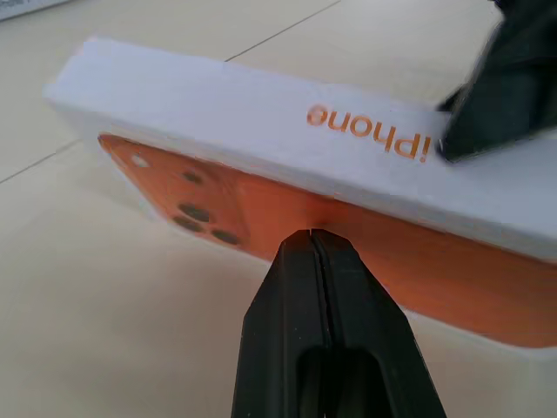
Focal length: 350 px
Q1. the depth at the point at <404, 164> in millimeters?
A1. 82

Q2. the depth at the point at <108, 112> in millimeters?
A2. 100

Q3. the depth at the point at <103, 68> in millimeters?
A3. 108

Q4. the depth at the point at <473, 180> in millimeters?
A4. 81

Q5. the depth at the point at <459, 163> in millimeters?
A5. 83

